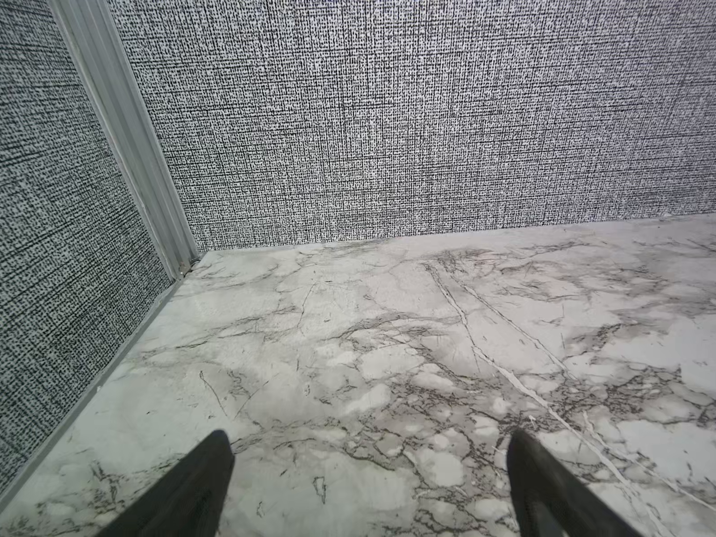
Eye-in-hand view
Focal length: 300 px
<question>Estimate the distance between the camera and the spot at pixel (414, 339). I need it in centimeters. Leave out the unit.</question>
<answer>30</answer>
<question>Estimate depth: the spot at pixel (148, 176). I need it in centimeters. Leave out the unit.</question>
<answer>45</answer>
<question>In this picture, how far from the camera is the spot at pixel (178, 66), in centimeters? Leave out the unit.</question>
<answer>41</answer>
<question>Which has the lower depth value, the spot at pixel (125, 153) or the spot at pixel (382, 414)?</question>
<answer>spot at pixel (382, 414)</answer>
